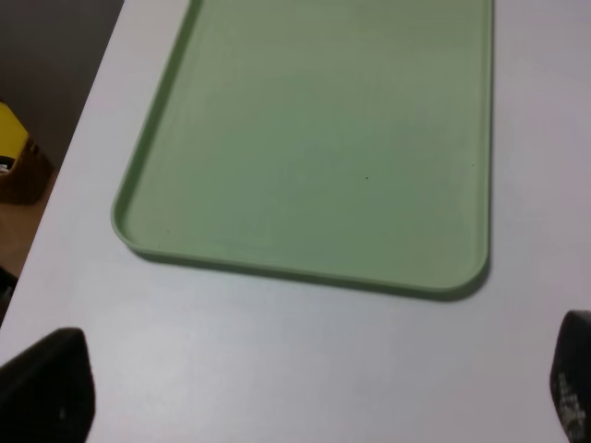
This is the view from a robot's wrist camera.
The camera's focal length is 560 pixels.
Tell me the distance from the camera to the spot at pixel (432,21). No need to be exact. Use a full sentence. The spot at pixel (432,21) is at a depth of 20 inches.
Give me the range from the camera to the spot at pixel (536,86). No need to be exact. Use a full sentence. In camera coordinates, the spot at pixel (536,86) has a depth of 18 inches.
Which is nearer to the camera, would you say: the spot at pixel (89,69) or the spot at pixel (360,369)? Use a full sentence. Depth-wise, of the spot at pixel (89,69) and the spot at pixel (360,369), the nearer is the spot at pixel (360,369).
Tell me the distance from the viewpoint to the spot at pixel (464,317). No need to be exact. Use a full sentence. The camera is separated from the spot at pixel (464,317) by 14 inches.
distance the spot at pixel (464,317) and the spot at pixel (398,334)
No need to be exact. Reply in plain English. Straight-line distance, the spot at pixel (464,317) to the spot at pixel (398,334): 2 inches.
